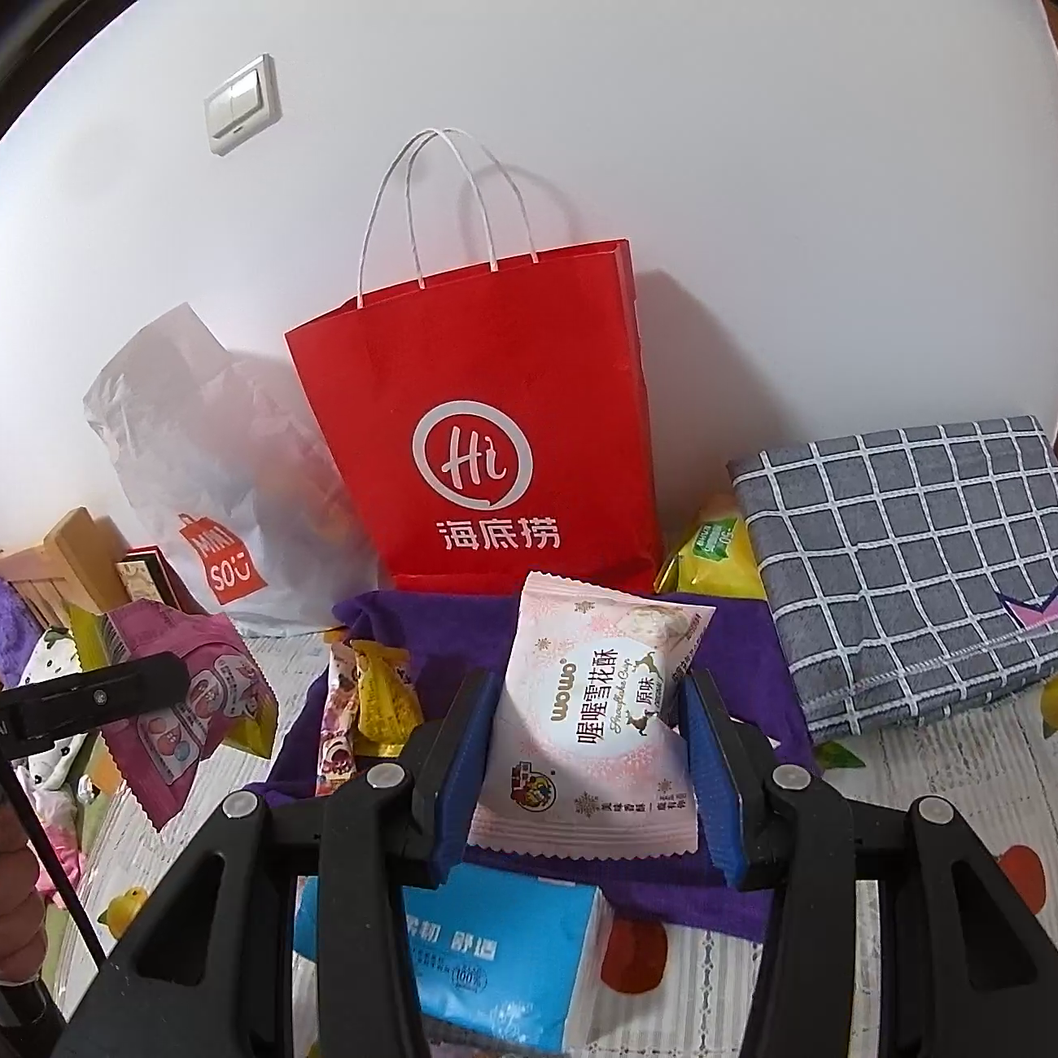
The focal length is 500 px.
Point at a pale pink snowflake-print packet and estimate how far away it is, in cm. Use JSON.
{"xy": [585, 776], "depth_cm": 10.0}
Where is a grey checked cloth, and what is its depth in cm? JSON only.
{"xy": [929, 574], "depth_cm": 31.8}
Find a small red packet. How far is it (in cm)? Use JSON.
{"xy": [228, 677], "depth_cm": 14.8}
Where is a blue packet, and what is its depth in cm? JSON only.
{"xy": [504, 949], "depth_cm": 16.8}
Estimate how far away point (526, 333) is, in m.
0.266
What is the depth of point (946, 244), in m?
0.279
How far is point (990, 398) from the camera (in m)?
0.351
